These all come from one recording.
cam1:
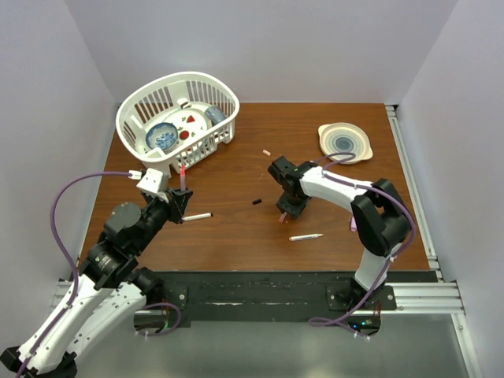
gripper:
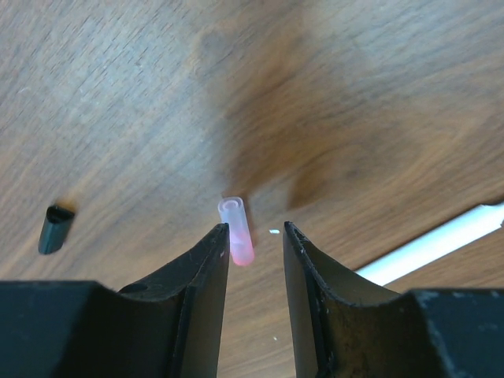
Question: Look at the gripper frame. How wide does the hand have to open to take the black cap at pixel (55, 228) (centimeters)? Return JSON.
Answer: {"estimate_cm": 1.4}

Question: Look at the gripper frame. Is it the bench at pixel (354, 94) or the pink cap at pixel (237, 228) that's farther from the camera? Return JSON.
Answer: {"estimate": "pink cap"}

